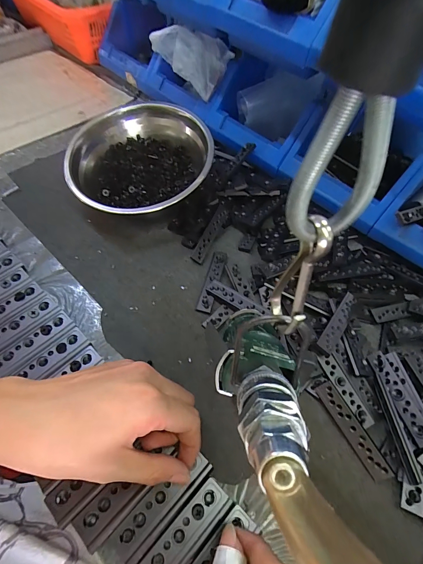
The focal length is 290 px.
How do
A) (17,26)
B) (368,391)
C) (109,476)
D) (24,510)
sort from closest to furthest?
(109,476) < (368,391) < (24,510) < (17,26)

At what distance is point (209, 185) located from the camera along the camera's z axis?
0.420m

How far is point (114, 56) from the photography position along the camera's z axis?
0.559m

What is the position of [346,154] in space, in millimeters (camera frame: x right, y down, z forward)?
(185, -174, 404)

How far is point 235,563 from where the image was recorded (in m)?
0.192

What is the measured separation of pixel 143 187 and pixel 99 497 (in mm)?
367

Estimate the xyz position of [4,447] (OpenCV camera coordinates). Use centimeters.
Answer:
(-12.3, 9.8, 17.5)

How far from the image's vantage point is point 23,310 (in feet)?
1.057

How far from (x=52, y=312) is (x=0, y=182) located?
10.13 inches

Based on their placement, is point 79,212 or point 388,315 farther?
point 79,212

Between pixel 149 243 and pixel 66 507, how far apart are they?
11.12 inches

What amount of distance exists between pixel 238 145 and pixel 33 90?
17.56 inches

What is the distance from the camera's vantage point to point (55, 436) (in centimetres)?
18.2

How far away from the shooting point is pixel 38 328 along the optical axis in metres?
0.312

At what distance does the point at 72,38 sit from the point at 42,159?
300 mm

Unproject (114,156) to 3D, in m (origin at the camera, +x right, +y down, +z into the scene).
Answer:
(-0.144, -0.187, 0.439)

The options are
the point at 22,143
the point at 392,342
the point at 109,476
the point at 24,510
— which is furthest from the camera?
the point at 22,143

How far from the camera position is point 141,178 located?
0.436m

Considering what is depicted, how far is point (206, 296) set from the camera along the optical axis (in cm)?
34.8

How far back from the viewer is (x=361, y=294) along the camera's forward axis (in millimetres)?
360

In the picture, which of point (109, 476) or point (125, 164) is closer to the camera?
point (109, 476)

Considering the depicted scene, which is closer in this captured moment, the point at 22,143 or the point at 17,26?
the point at 22,143

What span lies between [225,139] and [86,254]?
28.3 cm
